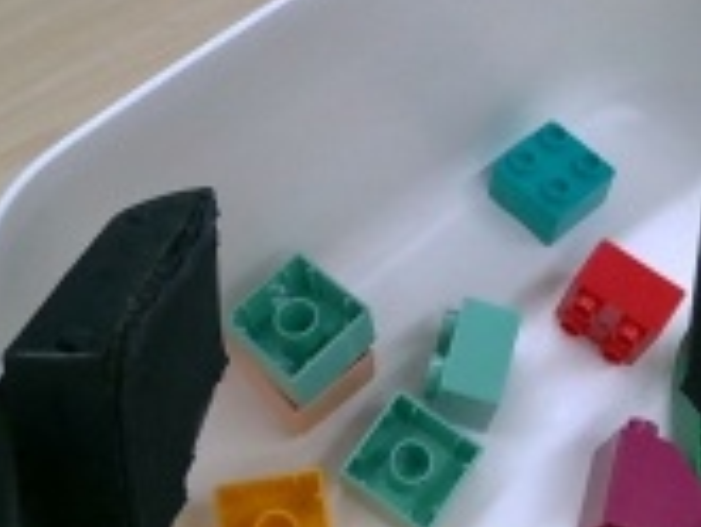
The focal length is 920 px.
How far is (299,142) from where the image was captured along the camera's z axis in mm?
245

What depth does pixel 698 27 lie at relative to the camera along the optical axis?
1.026 feet

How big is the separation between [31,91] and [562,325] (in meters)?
0.220

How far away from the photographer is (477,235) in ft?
1.086

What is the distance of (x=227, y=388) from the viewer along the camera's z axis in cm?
30.3

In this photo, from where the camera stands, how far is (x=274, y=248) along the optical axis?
0.912ft

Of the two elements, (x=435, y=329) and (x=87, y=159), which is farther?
(x=435, y=329)

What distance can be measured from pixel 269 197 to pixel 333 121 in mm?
27

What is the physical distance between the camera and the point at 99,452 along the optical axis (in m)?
0.074

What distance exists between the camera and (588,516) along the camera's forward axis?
27.9 centimetres

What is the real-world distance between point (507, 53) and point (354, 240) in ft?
0.263

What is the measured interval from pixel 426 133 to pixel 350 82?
63mm

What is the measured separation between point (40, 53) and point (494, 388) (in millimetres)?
225

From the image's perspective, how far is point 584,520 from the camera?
0.286m

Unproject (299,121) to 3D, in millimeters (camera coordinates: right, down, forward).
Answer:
(-13, -37, 237)

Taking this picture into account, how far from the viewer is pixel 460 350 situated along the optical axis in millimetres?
280

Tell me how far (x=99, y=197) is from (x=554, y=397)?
0.177 meters

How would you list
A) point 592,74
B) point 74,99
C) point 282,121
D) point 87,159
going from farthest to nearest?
1. point 74,99
2. point 592,74
3. point 282,121
4. point 87,159

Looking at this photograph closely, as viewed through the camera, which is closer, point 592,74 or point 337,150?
point 337,150

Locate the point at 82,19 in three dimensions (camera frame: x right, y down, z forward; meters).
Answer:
(-0.109, -0.100, 0.375)

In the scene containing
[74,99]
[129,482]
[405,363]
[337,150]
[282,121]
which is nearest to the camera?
[129,482]

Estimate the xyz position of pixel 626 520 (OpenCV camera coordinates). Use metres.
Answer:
(0.078, 0.072, 0.262)

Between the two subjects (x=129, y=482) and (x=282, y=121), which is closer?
(x=129, y=482)
